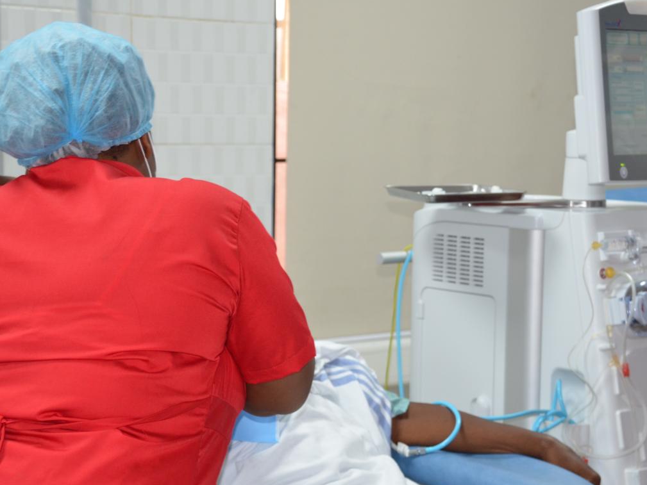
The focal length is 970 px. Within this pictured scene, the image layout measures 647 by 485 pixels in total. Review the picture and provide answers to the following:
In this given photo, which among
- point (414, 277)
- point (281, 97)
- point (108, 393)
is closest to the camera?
point (108, 393)

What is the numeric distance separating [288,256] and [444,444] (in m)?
1.42

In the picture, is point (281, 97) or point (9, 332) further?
point (281, 97)

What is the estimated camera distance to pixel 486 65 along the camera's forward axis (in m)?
3.67

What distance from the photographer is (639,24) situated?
2192 millimetres

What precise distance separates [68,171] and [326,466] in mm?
815

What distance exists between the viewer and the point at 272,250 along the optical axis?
124 cm

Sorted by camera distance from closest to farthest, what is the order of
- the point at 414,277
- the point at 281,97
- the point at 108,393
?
1. the point at 108,393
2. the point at 414,277
3. the point at 281,97

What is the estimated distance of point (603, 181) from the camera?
84.5 inches

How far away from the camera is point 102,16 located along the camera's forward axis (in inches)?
103

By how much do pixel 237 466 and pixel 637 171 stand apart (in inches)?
43.5

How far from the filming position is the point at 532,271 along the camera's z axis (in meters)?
2.24

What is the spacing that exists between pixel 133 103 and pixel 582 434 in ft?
4.41

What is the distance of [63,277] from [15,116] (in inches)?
10.4

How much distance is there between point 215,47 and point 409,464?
1304mm

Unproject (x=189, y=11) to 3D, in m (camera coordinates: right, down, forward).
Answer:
(-0.36, -0.63, 2.71)

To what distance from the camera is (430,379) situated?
2.49 m

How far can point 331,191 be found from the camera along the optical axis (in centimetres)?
344

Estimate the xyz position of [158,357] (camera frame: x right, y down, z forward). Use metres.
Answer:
(-0.19, 0.13, 1.14)

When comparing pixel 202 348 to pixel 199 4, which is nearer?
pixel 202 348

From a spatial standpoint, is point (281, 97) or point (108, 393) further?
point (281, 97)

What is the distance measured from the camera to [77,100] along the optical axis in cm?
129

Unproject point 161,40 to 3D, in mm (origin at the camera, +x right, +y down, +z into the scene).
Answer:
(-437, -546, 2689)
